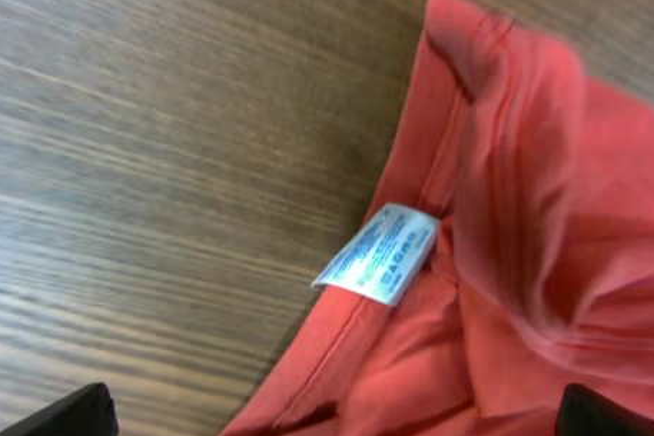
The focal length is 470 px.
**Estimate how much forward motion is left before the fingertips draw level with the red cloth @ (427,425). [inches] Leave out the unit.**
2.1

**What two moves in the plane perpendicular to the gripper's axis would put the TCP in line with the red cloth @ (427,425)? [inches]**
1.3 right / 2.5 down

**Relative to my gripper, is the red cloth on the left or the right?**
right

